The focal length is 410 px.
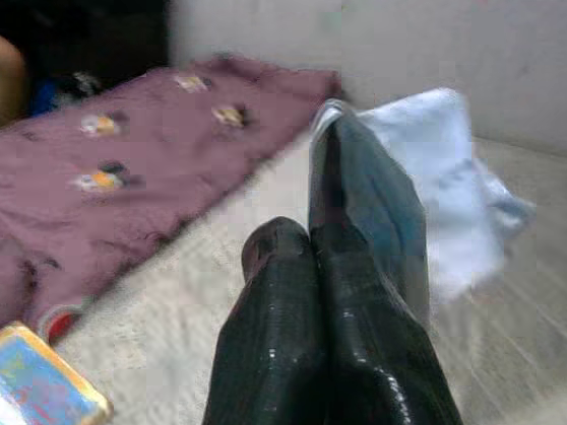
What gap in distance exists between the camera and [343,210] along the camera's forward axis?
0.106 metres

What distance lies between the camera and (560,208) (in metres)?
0.952

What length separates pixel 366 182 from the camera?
0.113 meters

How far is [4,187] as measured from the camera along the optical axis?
2.728ft

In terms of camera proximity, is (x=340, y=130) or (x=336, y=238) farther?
(x=340, y=130)

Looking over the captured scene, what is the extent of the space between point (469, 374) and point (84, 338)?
0.528m

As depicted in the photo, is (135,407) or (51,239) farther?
(51,239)

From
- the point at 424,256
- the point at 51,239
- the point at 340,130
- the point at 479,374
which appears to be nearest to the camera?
the point at 340,130

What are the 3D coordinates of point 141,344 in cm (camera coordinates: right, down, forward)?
(-19.4, 18.1, 55.6)

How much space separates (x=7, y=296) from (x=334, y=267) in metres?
0.623

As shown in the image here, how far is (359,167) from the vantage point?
111mm

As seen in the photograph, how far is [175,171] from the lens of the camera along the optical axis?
0.923 m

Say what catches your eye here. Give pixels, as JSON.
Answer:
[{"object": "crumpled clear plastic wrapper", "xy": [439, 182]}]

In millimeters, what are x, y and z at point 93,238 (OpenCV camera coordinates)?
(-321, 45, 689)

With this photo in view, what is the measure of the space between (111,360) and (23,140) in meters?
0.741

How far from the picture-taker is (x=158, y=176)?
89.9 cm

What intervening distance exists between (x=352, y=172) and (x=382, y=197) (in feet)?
0.045

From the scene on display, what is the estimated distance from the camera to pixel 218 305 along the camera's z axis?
62.4 centimetres
